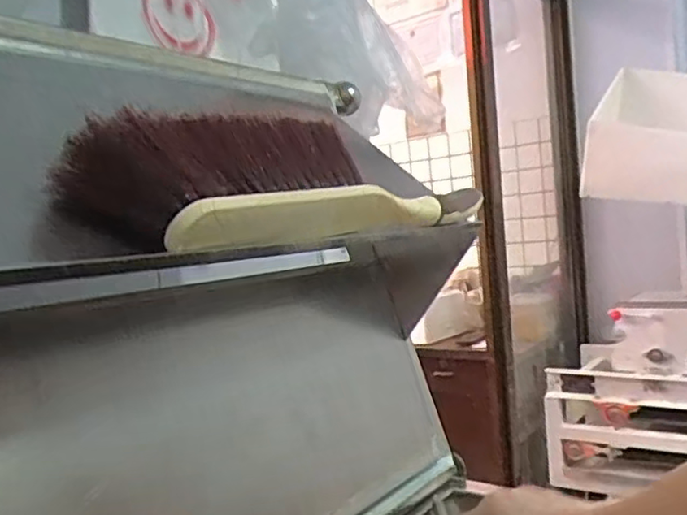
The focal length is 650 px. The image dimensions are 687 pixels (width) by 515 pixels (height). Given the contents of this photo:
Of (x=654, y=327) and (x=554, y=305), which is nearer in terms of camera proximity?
(x=654, y=327)

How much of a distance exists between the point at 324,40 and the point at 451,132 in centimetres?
201.0

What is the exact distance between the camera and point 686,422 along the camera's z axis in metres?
1.736

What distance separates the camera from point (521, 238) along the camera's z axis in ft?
8.633

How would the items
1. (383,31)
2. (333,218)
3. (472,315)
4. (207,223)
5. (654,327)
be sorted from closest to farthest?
(207,223) → (333,218) → (383,31) → (654,327) → (472,315)

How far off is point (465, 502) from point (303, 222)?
409 millimetres

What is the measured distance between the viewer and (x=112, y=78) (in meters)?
0.499

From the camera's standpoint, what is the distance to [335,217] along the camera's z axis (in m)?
0.420

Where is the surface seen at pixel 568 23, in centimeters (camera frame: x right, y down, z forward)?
(84.0, -87.5, 241.4)

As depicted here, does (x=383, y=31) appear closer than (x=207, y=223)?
No

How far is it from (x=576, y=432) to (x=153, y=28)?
161.3 cm

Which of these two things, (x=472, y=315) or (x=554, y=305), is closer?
(x=554, y=305)

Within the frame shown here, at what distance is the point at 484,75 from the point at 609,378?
92.8 centimetres

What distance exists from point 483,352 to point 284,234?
193.0cm

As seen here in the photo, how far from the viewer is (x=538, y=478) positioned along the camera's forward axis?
215.7cm

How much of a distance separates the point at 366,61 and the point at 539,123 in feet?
5.994

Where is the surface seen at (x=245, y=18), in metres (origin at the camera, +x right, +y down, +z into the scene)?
(-0.137, -0.337, 0.913)

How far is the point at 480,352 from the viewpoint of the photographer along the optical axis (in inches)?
87.31

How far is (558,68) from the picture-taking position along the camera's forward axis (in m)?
2.357

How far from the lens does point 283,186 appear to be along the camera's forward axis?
0.370 metres

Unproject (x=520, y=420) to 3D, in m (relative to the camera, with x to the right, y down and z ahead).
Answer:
(0.594, 0.546, 2.169)

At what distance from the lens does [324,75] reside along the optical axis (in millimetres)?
1043

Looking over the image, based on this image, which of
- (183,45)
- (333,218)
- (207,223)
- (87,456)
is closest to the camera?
(207,223)
